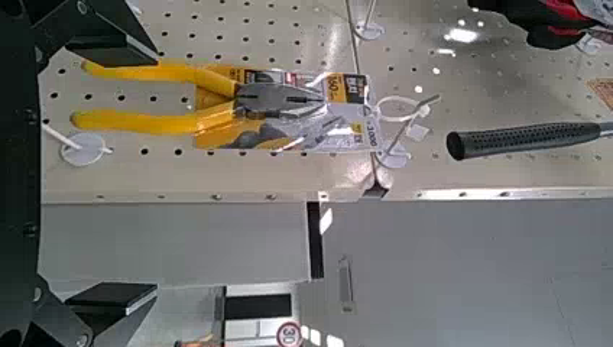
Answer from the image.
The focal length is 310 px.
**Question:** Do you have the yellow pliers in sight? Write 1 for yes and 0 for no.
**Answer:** 1

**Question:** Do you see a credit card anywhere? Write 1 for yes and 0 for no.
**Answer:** 0

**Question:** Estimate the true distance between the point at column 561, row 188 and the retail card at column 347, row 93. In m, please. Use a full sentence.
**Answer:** In the real scene, the point at column 561, row 188 and the retail card at column 347, row 93 are separated by 0.276 metres, point to point.

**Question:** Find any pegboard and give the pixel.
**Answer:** column 230, row 174

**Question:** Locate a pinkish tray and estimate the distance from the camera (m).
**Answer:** I can't spot any pinkish tray.

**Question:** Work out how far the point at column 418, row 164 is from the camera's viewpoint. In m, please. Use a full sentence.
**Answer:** Measured from the camera, the point at column 418, row 164 is 0.321 metres away.

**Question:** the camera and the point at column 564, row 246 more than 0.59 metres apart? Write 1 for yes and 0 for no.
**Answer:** 1

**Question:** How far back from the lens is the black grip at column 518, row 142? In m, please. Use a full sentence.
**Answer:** Measured from the camera, the black grip at column 518, row 142 is 0.253 metres away.

